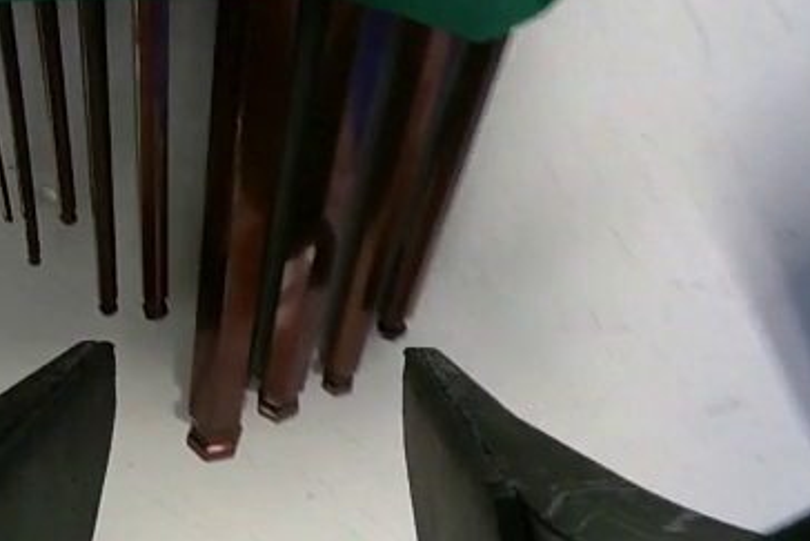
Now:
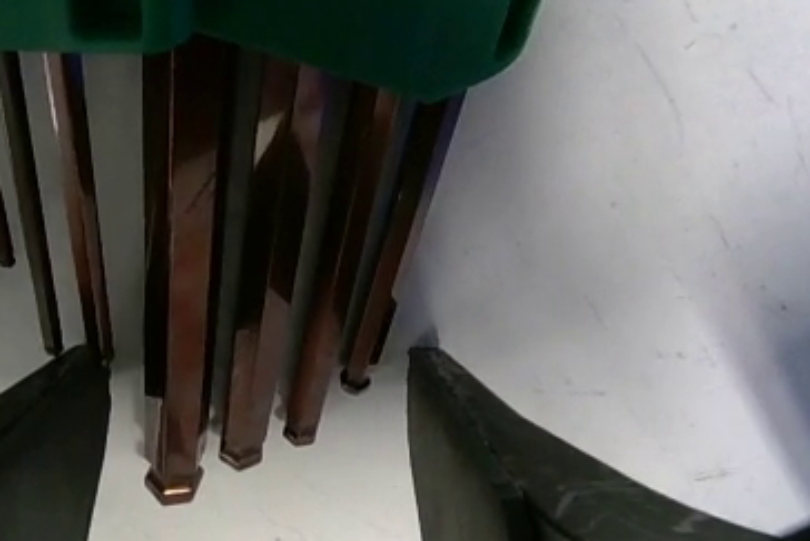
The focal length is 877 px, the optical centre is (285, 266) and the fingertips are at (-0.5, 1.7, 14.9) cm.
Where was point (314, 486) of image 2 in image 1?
[350, 437]
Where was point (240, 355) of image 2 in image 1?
[283, 307]
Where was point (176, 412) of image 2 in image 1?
[225, 364]
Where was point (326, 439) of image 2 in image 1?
[362, 389]
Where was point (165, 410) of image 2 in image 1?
[212, 365]
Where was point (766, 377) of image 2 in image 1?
[776, 304]
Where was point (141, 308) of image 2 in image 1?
[197, 258]
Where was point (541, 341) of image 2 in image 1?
[571, 276]
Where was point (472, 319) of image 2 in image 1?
[508, 255]
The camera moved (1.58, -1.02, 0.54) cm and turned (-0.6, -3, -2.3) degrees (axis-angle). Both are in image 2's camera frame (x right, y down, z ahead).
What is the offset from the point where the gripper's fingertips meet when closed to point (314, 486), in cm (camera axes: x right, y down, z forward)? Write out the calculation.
In image 1: (350, 437)
Lens distortion: small
Corrected for the turn = (350, 437) rotated by (0.6, 3, 2.3) degrees = (389, 432)
Shift in x = 389 - 314 = 75 px
Pixels from centre = 389 - 285 = 104 px
Depth = (focal length · move right - pixels from centre · move ahead) / shift = (877 · 1.58 - 104 · 0.54) / 75 = (1385.66 - 56.16) / 75 = 1329.5 / 75 = 17.7 cm
Right of the camera = (x - centre x) · depth / focal length = (314 - 285) · 17.7 / 877 = 0.6 cm
Down from the camera = (y - centre y) · depth / focal length = (486 - 266) · 17.7 / 877 = 4.4 cm
Offset = (right, down, depth) - fingertips = (0.6, 4.4, 17.7) - (-0.5, 1.7, 14.9) = (1.1, 2.7, 2.8) cm
Between the fingers? no
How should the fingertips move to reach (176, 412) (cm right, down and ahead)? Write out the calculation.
In image 1: (225, 364)
Lens distortion: small
Corrected for the turn = (225, 364) rotated by (0.6, 3, 2.3) degrees = (267, 353)
Shift in x = 267 - 176 = 91 px
Pixels from centre = 267 - 285 = -18 px
Depth = (focal length · move right - pixels from centre · move ahead) / shift = (877 · 1.58 - (-18) · 0.54) / 91 = (1385.66 - (-9.72)) / 91 = 1395.38 / 91 = 15.3 cm
Right of the camera = (x - centre x) · depth / focal length = (176 - 285) · 15.3 / 877 = -1.9 cm
Down from the camera = (y - centre y) · depth / focal length = (412 - 266) · 15.3 / 877 = 2.5 cm
Offset = (right, down, depth) - fingertips = (-1.9, 2.5, 15.3) - (-0.5, 1.7, 14.9) = (-1.4, 0.8, 0.4) cm
Between the fingers? yes
